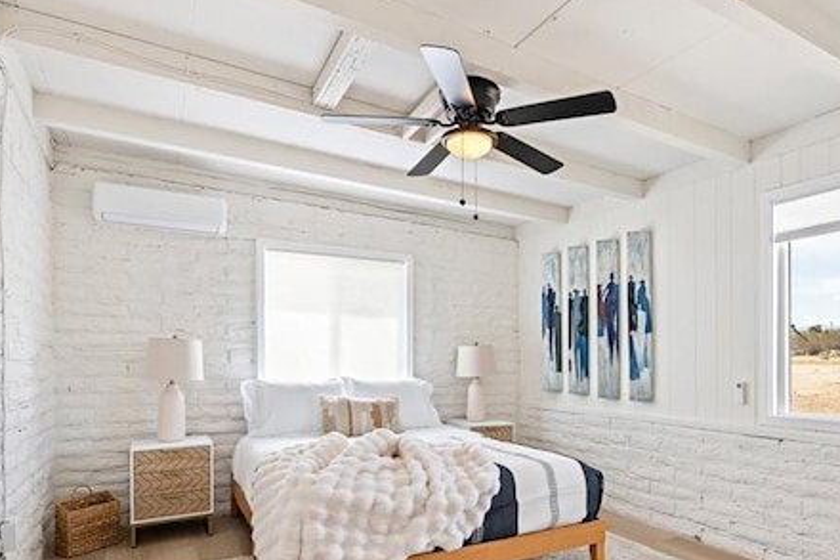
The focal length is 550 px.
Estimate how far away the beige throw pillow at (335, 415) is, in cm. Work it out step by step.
Opposite edges: (335, 395), (335, 432)
Physical span ≈ 26.8 cm
Span in the image = 432 − 395 = 37 px
Distance from the camera = focal length × physical span ÷ span in the image = 550 × 26.8 ÷ 37 = 398.4 cm
